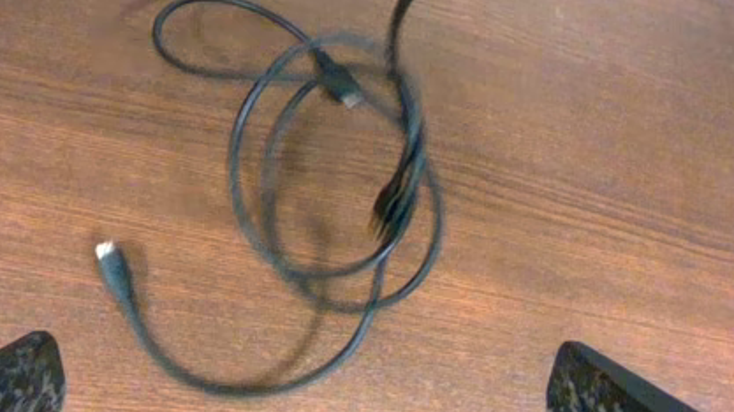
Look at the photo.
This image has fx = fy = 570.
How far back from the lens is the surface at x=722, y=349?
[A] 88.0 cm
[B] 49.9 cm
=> B
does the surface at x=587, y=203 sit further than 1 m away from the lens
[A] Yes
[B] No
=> B
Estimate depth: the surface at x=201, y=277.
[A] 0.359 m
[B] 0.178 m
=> A
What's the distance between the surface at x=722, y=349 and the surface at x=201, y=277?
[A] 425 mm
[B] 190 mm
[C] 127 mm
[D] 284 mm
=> A
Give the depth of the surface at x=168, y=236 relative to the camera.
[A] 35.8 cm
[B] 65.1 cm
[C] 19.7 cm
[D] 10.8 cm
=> A
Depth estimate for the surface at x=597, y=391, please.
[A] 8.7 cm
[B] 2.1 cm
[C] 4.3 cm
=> A
